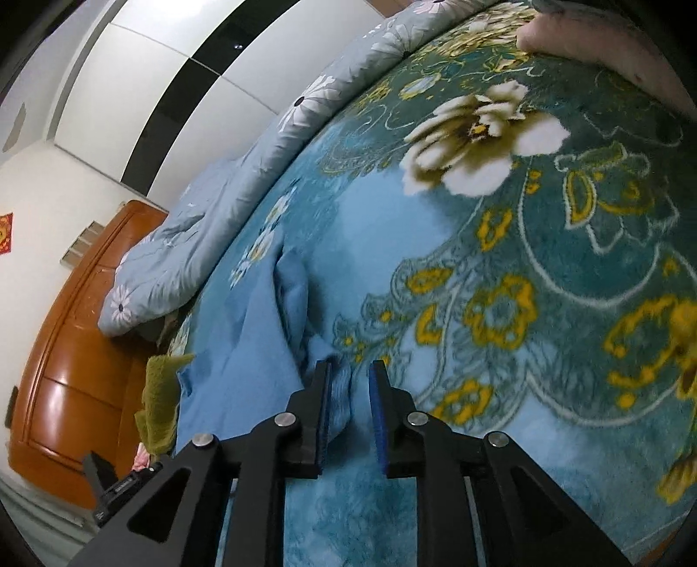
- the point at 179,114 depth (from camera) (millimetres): 1204
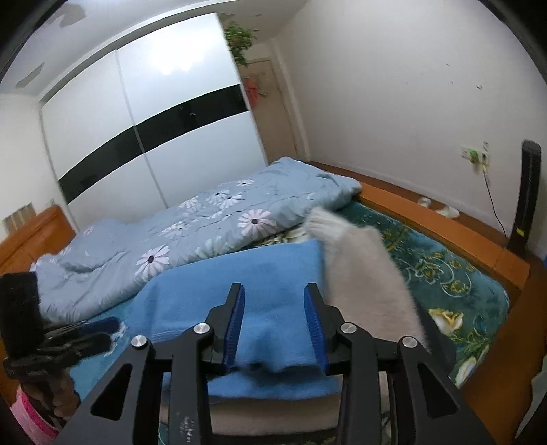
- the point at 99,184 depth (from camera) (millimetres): 1449
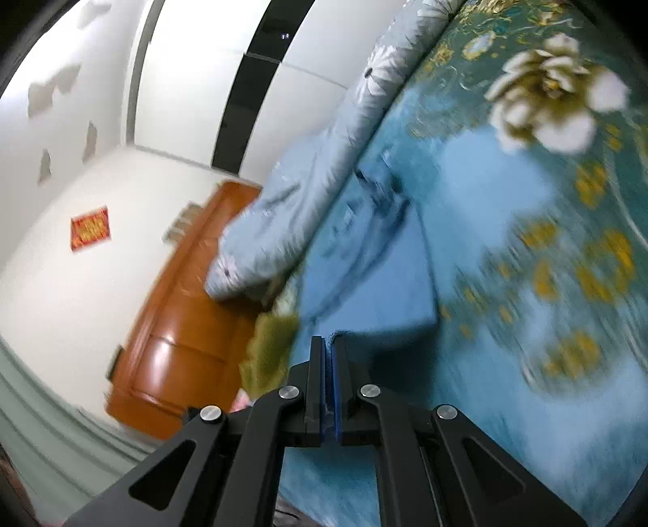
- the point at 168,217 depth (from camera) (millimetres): 1475
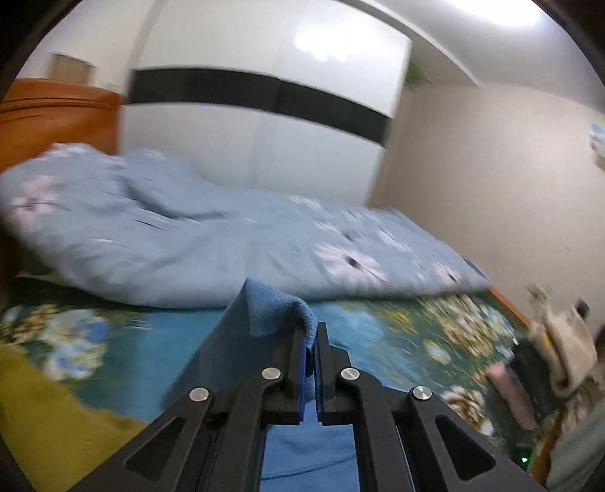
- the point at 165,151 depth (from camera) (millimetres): 980
